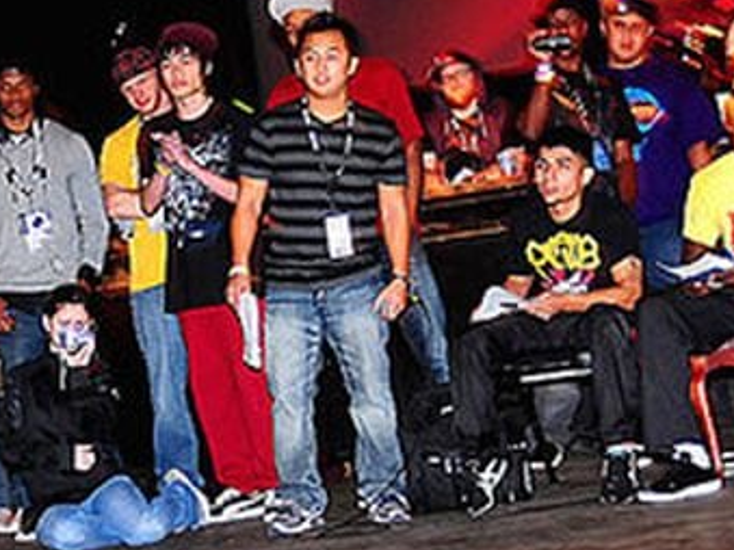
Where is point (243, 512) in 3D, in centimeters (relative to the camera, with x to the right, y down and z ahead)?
(-49, 95, 732)

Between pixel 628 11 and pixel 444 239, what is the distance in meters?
1.65

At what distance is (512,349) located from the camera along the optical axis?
6.79 m

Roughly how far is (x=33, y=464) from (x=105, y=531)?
473 mm

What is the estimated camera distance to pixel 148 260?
7.39 meters

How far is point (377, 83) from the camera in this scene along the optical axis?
7.47m

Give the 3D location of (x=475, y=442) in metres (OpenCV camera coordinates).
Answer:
(0.40, 0.61, 6.75)

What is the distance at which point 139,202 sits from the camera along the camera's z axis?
735 cm

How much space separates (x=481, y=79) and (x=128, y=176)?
1746 millimetres

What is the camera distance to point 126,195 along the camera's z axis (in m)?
7.42

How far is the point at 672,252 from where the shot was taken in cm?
738

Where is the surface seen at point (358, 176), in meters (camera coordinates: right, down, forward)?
(-0.03, -0.36, 6.60)

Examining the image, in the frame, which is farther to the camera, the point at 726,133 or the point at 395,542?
the point at 726,133

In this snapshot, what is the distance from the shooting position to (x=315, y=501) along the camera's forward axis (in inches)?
263

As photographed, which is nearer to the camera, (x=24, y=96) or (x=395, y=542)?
(x=395, y=542)

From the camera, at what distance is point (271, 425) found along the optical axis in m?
7.20

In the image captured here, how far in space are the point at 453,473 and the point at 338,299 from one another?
77 cm

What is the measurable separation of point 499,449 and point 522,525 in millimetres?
653

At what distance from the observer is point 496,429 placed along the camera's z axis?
6757mm

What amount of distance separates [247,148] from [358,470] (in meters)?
1.25
